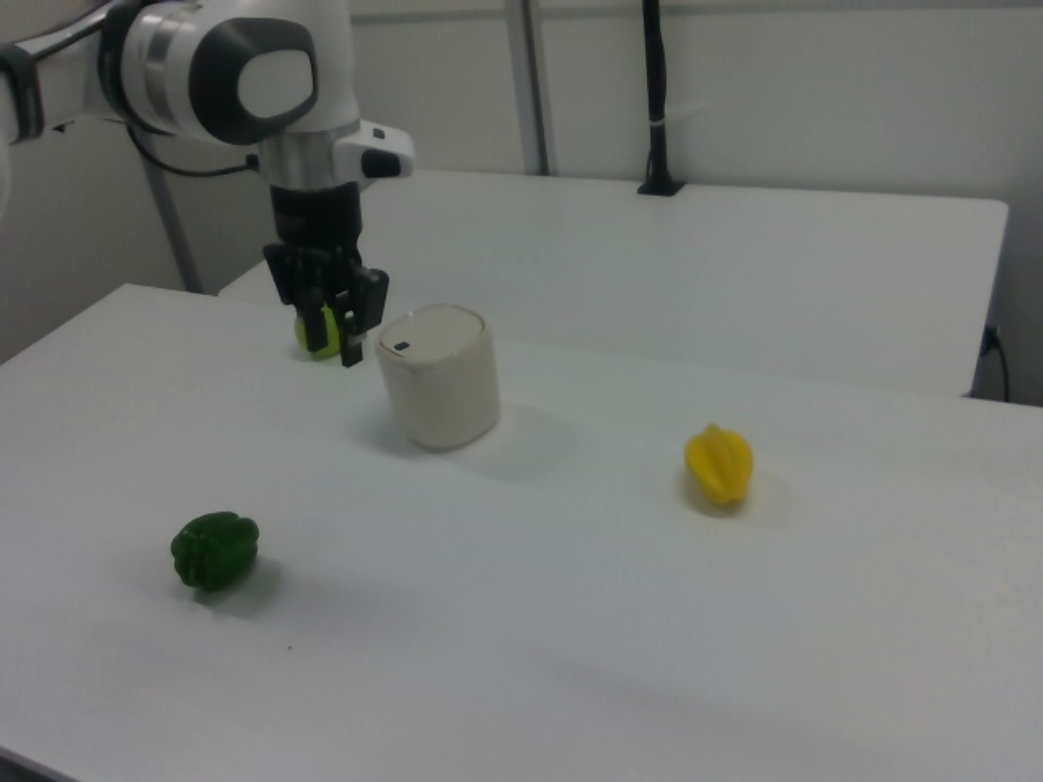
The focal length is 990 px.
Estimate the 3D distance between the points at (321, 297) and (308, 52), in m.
0.258
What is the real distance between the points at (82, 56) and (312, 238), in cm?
21.9
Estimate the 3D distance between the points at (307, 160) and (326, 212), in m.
0.050
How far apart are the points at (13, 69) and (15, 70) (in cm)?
0.1
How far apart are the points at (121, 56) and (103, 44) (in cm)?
2.2
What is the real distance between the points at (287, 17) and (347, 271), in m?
0.218
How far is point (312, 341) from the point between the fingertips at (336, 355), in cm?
2.7
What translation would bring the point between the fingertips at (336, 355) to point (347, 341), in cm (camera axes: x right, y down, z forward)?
1.7, -1.2, -3.3
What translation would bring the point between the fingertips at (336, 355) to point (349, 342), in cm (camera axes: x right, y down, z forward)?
1.8, -1.1, -3.4
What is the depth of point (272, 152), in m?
0.802
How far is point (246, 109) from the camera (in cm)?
70.5
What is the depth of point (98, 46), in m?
0.723
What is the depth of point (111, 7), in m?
0.736
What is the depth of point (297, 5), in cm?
73.6
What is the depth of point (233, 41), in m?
0.688
